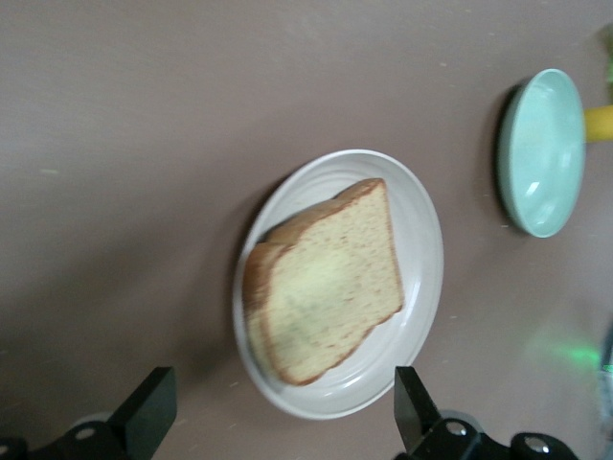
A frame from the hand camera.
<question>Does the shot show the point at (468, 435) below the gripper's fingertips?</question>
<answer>Yes.</answer>
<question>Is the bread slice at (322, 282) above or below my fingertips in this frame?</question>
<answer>Above.</answer>
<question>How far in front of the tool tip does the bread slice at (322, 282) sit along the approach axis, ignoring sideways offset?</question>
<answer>About 0.093 metres.</answer>
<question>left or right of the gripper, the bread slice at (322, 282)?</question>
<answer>Right.</answer>
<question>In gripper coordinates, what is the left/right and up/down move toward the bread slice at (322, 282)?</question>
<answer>0.019 metres to the right, 0.021 metres up.</answer>
